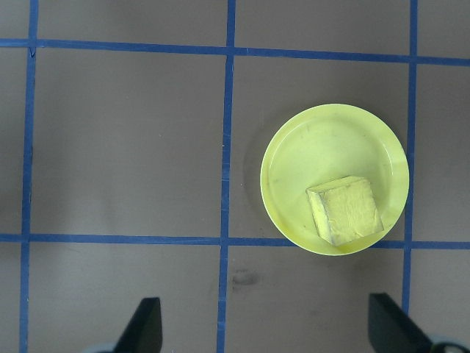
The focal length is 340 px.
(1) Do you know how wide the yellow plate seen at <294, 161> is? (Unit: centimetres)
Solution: Around 18.7 centimetres, I'd say.
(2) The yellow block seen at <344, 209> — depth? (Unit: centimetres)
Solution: It's about 37.1 centimetres away.
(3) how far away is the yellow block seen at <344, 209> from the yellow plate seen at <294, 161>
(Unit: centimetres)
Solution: 9.0 centimetres or so.
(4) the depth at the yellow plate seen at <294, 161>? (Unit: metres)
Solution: About 0.426 metres from the camera.
